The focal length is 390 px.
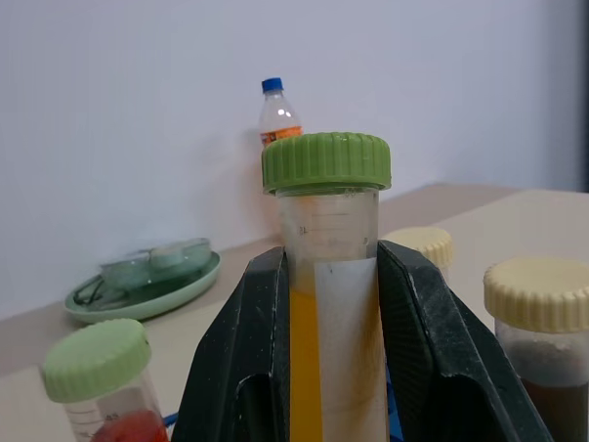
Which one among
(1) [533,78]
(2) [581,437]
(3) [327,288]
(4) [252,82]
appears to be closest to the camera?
(3) [327,288]

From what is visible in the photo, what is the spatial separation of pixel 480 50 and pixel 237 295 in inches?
36.62

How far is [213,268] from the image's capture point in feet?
1.631

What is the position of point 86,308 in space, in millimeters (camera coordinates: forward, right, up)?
(458, -249, -105)

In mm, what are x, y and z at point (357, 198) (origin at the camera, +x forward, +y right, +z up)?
(89, 14, 5)

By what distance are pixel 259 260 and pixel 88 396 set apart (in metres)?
0.078

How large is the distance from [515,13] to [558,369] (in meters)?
0.979

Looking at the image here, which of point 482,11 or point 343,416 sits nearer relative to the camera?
point 343,416

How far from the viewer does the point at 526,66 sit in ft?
2.921

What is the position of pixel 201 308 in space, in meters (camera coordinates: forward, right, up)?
(0.437, -0.105, -0.100)

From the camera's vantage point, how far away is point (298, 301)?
0.298ft

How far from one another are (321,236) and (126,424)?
10.0cm

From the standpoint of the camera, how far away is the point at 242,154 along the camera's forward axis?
0.619 m

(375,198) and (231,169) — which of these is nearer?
(375,198)

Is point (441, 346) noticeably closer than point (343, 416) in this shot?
Yes

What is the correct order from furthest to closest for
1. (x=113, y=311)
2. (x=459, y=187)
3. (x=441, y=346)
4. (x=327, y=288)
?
(x=459, y=187) > (x=113, y=311) > (x=327, y=288) > (x=441, y=346)

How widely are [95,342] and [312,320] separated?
0.082 m

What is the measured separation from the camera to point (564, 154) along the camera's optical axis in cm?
100.4

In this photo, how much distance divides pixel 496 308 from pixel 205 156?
0.526 meters

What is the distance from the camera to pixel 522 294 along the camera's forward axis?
118 millimetres

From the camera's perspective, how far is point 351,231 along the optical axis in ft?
0.290

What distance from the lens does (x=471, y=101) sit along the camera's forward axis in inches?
32.51

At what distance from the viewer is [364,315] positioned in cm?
8.9
